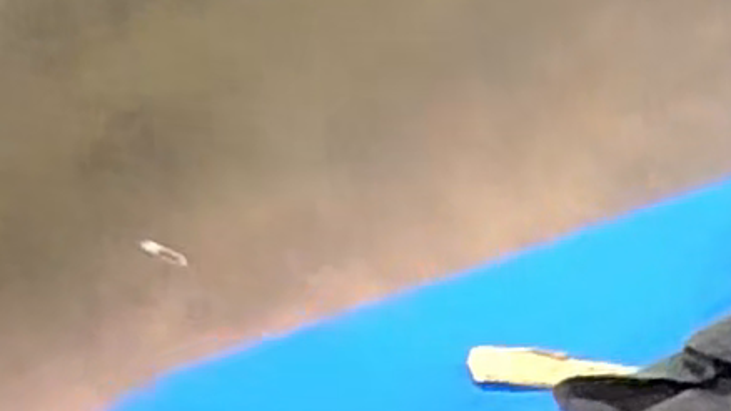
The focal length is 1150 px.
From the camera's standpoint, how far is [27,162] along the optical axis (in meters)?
1.745

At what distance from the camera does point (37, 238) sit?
1.649m

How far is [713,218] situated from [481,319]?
159mm

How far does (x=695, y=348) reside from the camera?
0.564 meters

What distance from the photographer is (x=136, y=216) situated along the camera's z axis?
166.2 cm

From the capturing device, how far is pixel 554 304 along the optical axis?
0.614m

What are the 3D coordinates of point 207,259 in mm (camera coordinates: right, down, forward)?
(-213, 75, 1619)

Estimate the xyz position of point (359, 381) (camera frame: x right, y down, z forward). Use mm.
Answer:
(-2, 85, 557)

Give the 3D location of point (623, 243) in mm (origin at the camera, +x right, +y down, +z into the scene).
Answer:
(146, 21, 640)

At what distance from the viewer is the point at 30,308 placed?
1534 mm

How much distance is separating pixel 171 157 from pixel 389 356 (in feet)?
4.471

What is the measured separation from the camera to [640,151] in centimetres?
190.7

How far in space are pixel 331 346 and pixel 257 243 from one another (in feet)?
3.581

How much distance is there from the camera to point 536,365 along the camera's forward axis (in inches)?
22.50

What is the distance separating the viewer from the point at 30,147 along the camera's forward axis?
1.773 meters
